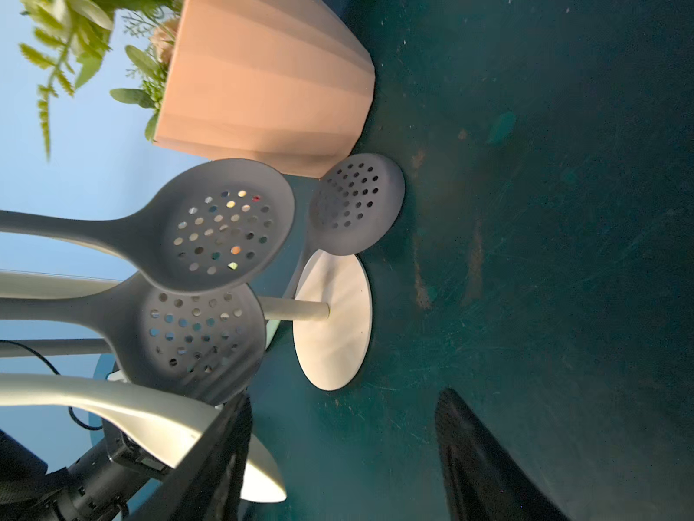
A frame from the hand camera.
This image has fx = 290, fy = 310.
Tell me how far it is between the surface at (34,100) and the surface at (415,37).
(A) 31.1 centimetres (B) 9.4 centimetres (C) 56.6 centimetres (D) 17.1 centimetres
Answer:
C
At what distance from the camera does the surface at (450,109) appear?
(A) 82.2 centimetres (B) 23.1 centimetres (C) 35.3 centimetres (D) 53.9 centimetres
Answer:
B
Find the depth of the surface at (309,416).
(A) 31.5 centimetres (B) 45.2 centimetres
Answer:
A
